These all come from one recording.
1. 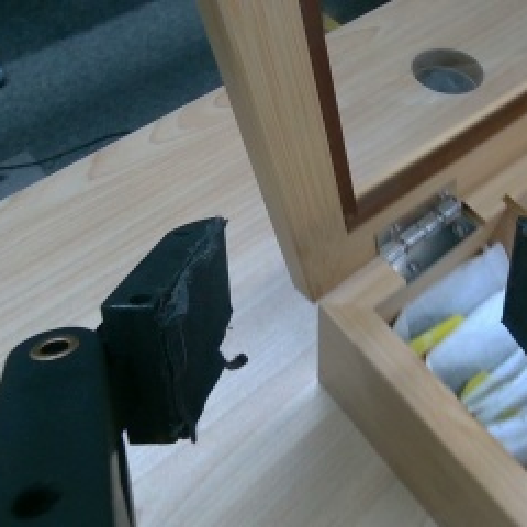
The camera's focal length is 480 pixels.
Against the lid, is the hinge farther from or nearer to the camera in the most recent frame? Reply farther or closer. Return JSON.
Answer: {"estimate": "closer"}
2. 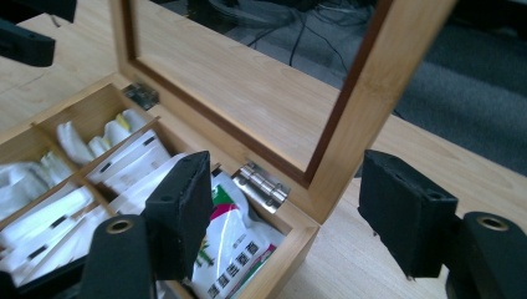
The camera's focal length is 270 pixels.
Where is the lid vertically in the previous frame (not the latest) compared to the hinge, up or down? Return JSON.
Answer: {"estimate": "up"}
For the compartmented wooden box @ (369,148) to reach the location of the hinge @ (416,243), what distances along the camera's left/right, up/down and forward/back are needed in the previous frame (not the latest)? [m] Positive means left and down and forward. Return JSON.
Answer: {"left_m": -0.01, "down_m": 0.06, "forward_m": -0.12}
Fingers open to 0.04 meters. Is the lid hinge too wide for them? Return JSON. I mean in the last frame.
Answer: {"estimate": false}
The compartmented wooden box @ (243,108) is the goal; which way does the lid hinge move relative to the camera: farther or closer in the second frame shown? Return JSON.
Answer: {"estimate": "farther"}
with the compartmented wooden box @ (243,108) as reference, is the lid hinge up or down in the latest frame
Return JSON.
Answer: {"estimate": "down"}
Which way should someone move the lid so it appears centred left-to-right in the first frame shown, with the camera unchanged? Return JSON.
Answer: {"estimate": "left"}
